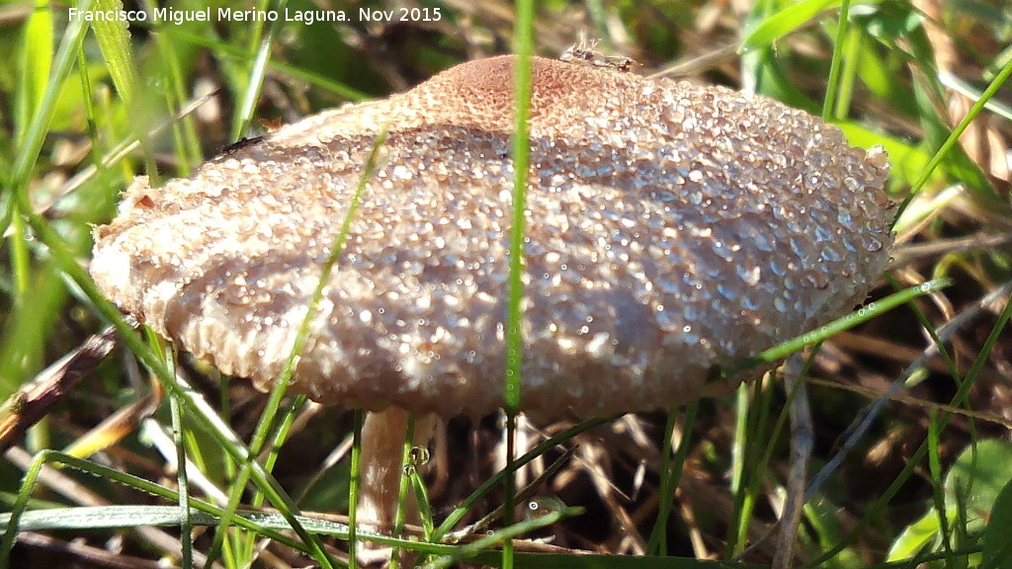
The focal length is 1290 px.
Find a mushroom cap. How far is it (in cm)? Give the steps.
Location: (431, 244)
Edges: (91, 269), (886, 219)
Span in the image = √((886 − 91)² + (269 − 219)²) = 797 px
Physical span ≈ 7.2 cm
Depth = focal length × physical span / span in the image = 1290 × 7.2 / 797 = 11.7 cm
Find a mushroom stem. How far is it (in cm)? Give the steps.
Location: (386, 464)
Edges: (376, 528), (397, 407)
Span in the image = √((397 − 376)² + (528 − 407)²) = 123 px
Physical span ≈ 1.4 cm
Depth = focal length × physical span / span in the image = 1290 × 1.4 / 123 = 14.7 cm
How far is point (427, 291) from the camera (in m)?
0.110
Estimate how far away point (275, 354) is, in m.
0.110
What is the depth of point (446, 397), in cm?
10.9
